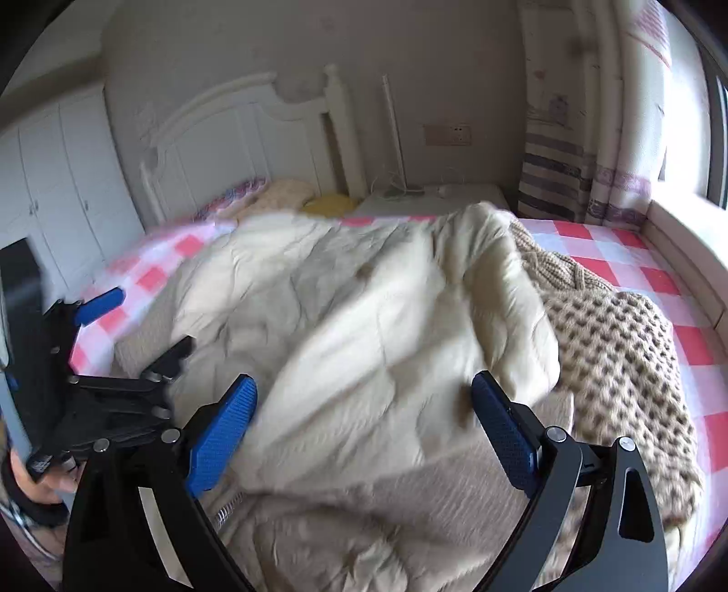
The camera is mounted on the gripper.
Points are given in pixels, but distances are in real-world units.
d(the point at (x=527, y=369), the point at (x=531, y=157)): 799 millimeters.
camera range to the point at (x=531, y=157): 631 millimeters.
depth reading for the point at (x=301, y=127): 991 millimeters.
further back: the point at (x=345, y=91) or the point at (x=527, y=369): The point at (x=345, y=91).
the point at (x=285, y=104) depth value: 934 millimeters.
